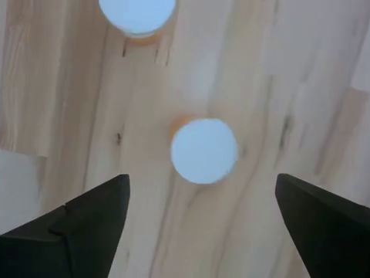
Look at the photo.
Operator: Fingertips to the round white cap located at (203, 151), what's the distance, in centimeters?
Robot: Roughly 5.8 centimetres.
